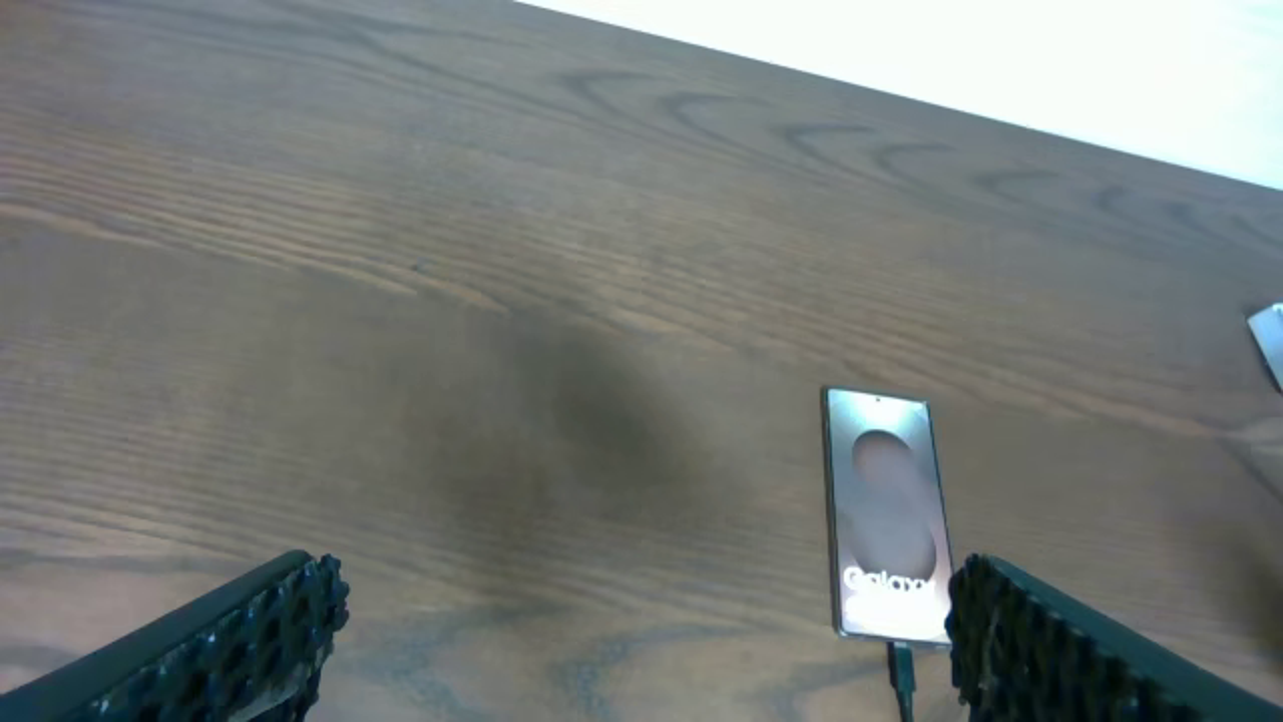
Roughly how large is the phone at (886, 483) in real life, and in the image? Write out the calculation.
Real span ≈ 15.8 cm
Edges: (881, 395), (895, 639)
Span in pixels = √((895 − 881)² + (639 − 395)²) = 244 px
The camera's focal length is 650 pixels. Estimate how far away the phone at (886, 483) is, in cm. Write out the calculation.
Distance from the camera = focal length × real span ÷ span in pixels = 650 × 15.8 ÷ 244 = 42.1 cm
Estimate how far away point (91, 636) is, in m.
0.299
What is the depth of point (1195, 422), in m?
0.512
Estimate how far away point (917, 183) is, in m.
0.588
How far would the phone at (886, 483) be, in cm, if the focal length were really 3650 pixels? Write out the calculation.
Distance from the camera = focal length × real span ÷ span in pixels = 3650 × 15.8 ÷ 244 = 236.4 cm
